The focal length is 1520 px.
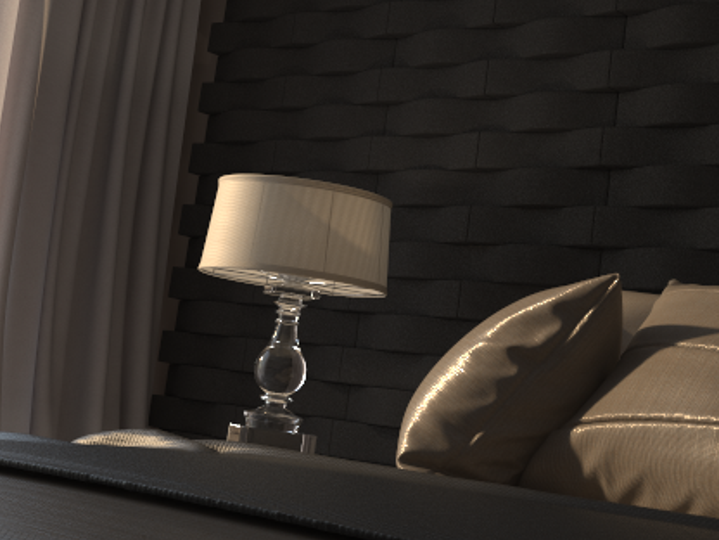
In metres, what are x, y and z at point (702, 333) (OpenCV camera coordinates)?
(0.54, 0.10, 2.38)

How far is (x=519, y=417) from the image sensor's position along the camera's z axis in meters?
2.47

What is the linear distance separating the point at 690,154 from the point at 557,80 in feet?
1.56

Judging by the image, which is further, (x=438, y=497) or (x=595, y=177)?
(x=595, y=177)

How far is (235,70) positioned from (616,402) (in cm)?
266

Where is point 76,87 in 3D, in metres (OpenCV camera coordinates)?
(-0.85, -0.55, 4.56)

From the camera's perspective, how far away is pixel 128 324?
4780 millimetres

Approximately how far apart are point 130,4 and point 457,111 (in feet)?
4.14

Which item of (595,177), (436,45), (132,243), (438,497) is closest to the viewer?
(438,497)

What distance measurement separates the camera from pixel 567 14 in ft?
12.9

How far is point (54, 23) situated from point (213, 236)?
1.21 m

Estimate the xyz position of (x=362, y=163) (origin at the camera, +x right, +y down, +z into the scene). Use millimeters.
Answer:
(8, -304, 4317)

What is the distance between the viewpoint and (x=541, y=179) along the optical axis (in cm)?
386

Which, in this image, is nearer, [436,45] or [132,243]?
[436,45]

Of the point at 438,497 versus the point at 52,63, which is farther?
the point at 52,63

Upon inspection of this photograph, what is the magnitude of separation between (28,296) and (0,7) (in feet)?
2.72

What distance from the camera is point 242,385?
15.0 feet

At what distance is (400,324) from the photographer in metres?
4.11

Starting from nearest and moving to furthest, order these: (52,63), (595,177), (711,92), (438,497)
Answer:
(438,497) < (711,92) < (595,177) < (52,63)

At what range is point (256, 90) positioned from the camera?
474cm

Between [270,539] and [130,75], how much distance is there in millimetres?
3344

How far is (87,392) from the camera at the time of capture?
4554mm

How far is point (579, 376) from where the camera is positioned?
2473 millimetres
